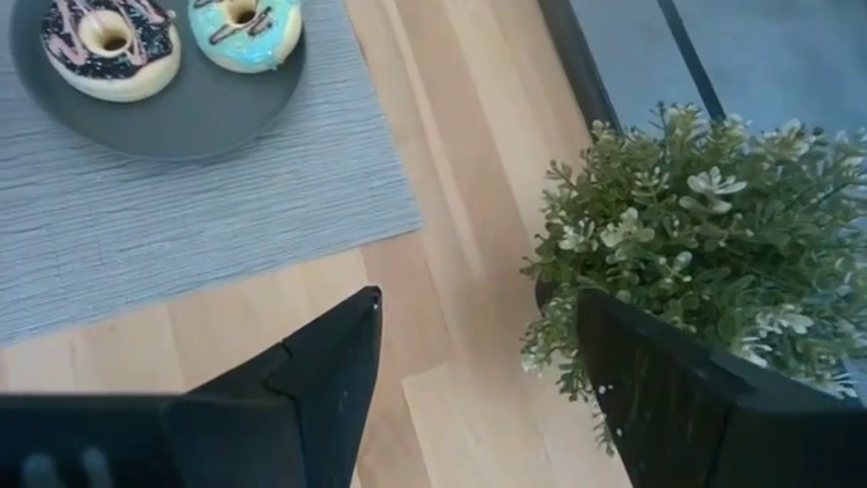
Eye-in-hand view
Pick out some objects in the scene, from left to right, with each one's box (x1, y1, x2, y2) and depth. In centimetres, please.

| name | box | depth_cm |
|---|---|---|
| blue gray placemat | [0, 0, 421, 344] | 30.0 |
| dark gray plate | [9, 0, 305, 160] | 33.1 |
| dark frosted donut | [42, 0, 180, 102] | 30.8 |
| blue frosted donut | [188, 0, 302, 73] | 31.9 |
| green potted plant | [522, 106, 867, 412] | 19.1 |

